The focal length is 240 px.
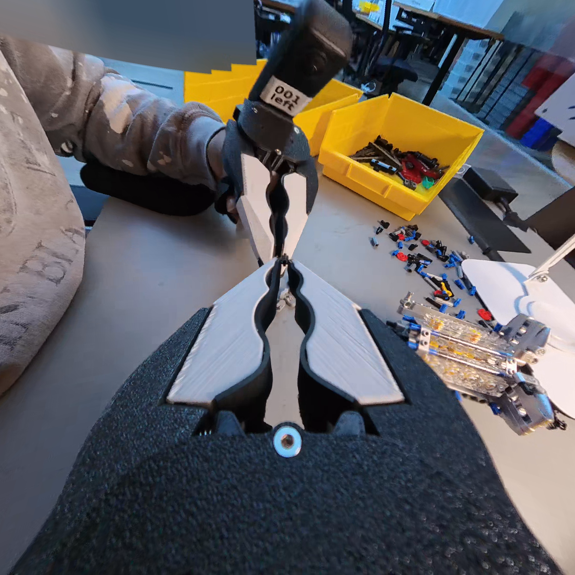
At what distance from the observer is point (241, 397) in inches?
2.62

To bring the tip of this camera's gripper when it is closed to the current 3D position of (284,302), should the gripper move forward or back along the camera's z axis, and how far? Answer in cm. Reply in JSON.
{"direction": "forward", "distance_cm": 11.2}

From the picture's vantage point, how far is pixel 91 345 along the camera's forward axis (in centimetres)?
20.7

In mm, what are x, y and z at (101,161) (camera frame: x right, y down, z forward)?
(-246, -166, 318)

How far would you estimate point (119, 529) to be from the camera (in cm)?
4.0

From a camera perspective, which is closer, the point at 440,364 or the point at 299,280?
the point at 299,280

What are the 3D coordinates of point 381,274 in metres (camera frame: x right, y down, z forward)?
(0.128, -0.017, 0.329)

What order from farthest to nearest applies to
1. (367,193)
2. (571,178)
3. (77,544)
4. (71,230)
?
(367,193) → (571,178) → (71,230) → (77,544)

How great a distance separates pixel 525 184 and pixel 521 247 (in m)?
3.35

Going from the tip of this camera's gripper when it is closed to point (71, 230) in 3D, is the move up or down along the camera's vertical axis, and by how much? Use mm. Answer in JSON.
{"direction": "up", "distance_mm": 43}

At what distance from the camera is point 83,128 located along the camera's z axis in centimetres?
28.8

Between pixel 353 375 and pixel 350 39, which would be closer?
pixel 353 375

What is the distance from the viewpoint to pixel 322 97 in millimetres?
543

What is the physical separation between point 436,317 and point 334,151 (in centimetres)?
33.7

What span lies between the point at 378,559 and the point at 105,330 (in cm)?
25.3

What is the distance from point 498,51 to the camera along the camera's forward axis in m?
3.91

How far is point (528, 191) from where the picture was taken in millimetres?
2579

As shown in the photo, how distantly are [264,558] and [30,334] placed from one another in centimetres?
24.3

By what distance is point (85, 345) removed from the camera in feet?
0.68

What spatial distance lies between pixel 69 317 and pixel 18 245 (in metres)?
0.07

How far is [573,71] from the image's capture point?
308.8 cm

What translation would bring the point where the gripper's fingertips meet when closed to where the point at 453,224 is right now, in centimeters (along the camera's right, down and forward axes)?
(30.9, -10.2, 29.5)

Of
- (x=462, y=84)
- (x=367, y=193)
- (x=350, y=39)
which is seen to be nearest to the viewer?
(x=350, y=39)

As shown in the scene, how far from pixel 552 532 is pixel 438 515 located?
10.91 inches

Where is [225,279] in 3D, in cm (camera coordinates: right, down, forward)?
(-7.1, -0.9, 27.7)

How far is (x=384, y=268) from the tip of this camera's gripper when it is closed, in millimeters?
231

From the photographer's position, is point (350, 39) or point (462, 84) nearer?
point (350, 39)
